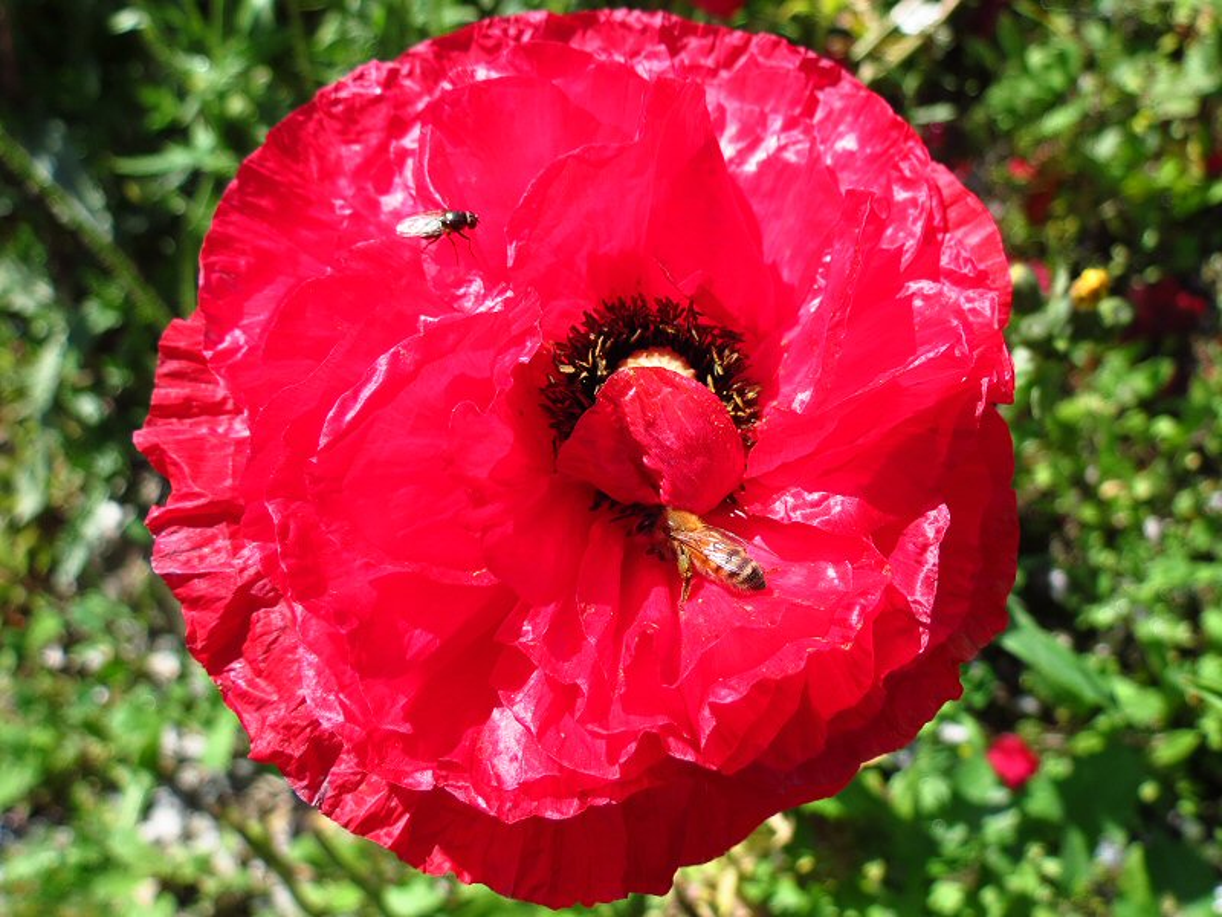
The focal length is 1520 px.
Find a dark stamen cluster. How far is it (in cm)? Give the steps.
Pixel: (639, 335)
Edge pixels: (552, 358), (746, 358)
Size in the image = 746 - 552 = 194 px
True size ≈ 2.3 cm
Distance from the camera = focal length * true size / size in the image = 1520 * 2.3 / 194 = 18.0 cm
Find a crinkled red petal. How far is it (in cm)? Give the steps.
Pixel: (656, 442)
Edge pixels: (573, 430), (746, 459)
Size in the image = sqrt((746 - 573)^2 + (459 - 430)^2) = 175 px
True size ≈ 1.9 cm
Distance from the camera = focal length * true size / size in the image = 1520 * 1.9 / 175 = 16.5 cm
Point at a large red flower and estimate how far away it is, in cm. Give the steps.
Pixel: (553, 463)
Edge pixels: (309, 800), (865, 90)
Size in the image = sqrt((865 - 309)^2 + (800 - 90)^2) = 902 px
True size ≈ 9.7 cm
Distance from the camera = focal length * true size / size in the image = 1520 * 9.7 / 902 = 16.3 cm
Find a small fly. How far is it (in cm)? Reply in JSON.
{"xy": [439, 225], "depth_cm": 16.3}
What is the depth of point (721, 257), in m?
0.174
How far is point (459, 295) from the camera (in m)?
0.167
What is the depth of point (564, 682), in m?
0.156
